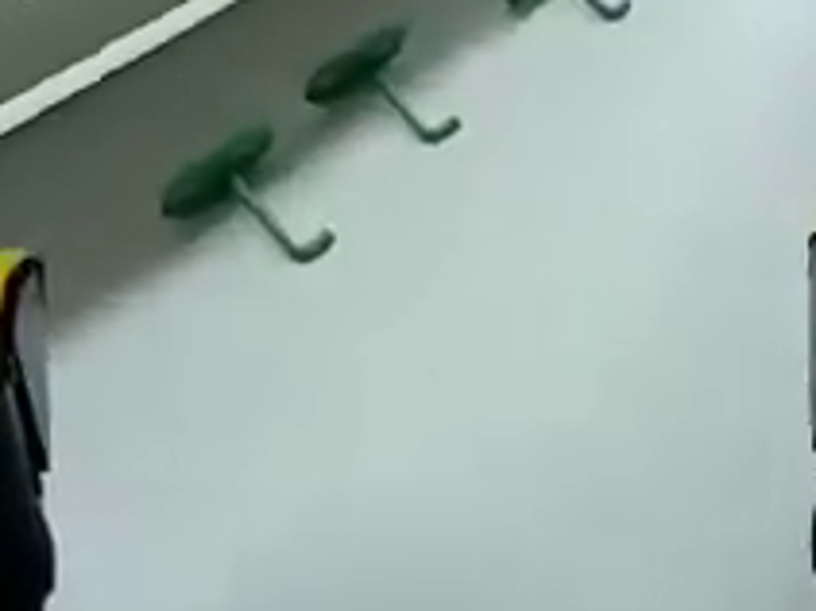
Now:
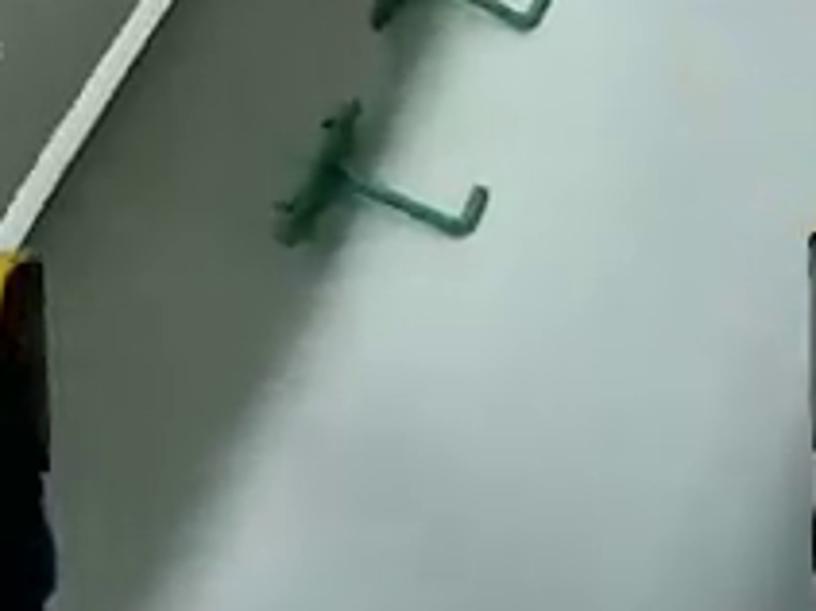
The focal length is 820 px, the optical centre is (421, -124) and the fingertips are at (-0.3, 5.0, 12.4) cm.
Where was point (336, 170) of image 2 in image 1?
[229, 179]
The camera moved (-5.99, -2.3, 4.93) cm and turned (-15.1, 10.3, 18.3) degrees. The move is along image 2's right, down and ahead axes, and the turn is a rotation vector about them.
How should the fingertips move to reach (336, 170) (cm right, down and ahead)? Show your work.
Same point in image 1: (229, 179)
Lens distortion: large, but it mostly cancels out here
Without the rotation = (229, 179) rotated by (15.1, -10.3, -18.3) degrees = (158, 28)
Shift in x = 158 − 336 = -178 px
Pixels from centre = 158 − 421 = -263 px
Depth = (focal length × move right − pixels from centre × move ahead) ÷ shift = (820 × (-5.99) − (-263) × 4.93) ÷ (-178) = (-4911.8 − (-1296.59)) ÷ (-178) = -3615.21 ÷ (-178) = 20.3 cm
Right of the camera ≈ -2.2 cm
Down from the camera ≈ 7.6 cm
Offset = (right, down, depth) − fingertips = (-2.2, 7.6, 20.3) − (-0.3, 5.0, 12.4) = (-1.9, 2.6, 7.9) cm
Would the fingertips close on that exact spot? no
